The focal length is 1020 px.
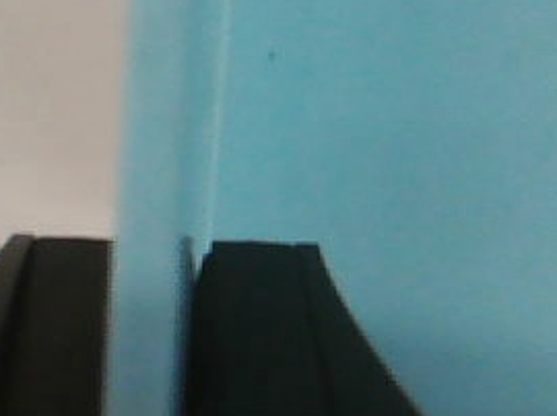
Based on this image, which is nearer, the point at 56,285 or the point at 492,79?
the point at 56,285

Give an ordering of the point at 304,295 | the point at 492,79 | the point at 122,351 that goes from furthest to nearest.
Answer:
the point at 492,79, the point at 304,295, the point at 122,351

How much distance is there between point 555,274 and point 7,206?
5.01 inches

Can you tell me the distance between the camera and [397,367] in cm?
20.3

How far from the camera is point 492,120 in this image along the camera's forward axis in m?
0.203

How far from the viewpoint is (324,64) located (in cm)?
20.5

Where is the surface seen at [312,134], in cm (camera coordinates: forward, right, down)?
(20.8, 0.7, -1.5)

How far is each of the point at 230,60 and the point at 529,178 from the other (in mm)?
62

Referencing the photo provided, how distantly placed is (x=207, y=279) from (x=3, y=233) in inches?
6.78

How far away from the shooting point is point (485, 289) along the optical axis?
20.5 cm

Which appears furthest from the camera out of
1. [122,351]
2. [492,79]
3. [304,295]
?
[492,79]

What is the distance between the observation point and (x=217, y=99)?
0.209 meters

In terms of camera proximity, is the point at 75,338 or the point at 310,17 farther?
the point at 310,17

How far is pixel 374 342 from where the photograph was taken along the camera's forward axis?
0.205m

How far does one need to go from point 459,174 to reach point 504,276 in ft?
0.069

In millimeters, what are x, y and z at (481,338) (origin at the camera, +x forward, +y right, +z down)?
(204, 38, 24)

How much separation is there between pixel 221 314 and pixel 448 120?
114 millimetres

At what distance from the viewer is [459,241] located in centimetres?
20.6

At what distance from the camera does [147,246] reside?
8.9cm

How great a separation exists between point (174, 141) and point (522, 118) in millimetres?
67

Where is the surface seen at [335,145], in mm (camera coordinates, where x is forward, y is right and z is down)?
(207, 11, -13)

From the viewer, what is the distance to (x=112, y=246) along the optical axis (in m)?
0.100
